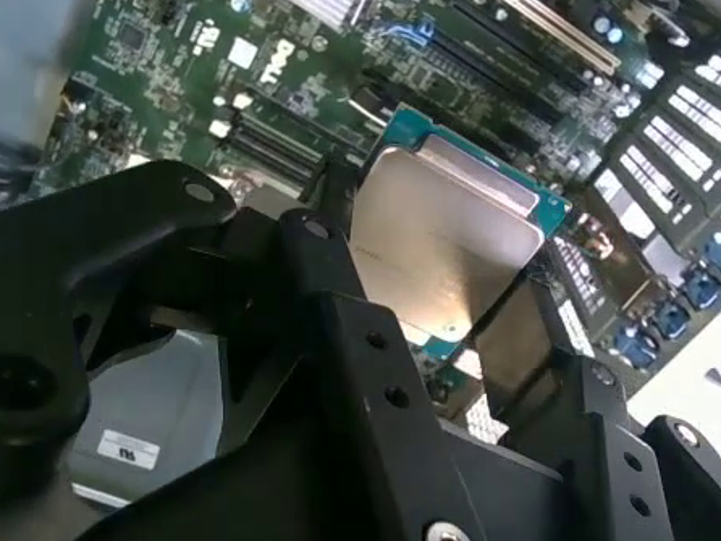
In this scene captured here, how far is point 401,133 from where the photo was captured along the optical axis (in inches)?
5.16

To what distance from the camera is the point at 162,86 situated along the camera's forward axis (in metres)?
0.362

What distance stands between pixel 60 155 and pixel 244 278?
0.325m

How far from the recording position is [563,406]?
108mm

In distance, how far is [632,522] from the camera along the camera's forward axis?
7.8 centimetres

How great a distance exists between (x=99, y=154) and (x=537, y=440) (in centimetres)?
34.4

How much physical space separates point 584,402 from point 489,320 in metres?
0.050

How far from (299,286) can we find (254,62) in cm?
28.5

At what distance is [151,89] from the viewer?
14.29 inches

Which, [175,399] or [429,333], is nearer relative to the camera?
[429,333]

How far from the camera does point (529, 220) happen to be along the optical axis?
0.450 ft

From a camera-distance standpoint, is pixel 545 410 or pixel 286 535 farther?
pixel 545 410

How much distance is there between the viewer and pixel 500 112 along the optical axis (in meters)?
0.362

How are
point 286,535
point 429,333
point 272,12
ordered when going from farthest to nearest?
point 272,12 > point 429,333 > point 286,535

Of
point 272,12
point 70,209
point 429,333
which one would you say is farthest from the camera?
point 272,12

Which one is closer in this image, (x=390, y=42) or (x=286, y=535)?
(x=286, y=535)

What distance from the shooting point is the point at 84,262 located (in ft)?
0.270

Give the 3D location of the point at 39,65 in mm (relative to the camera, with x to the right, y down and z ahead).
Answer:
(-181, -116, 372)

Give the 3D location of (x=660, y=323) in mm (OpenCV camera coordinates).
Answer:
(142, 25, 292)

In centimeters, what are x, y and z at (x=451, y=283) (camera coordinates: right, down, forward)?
(2.1, 0.3, 14.7)

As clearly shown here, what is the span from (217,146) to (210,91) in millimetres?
32

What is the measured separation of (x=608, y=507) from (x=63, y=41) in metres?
0.380

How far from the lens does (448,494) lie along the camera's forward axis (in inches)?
2.69
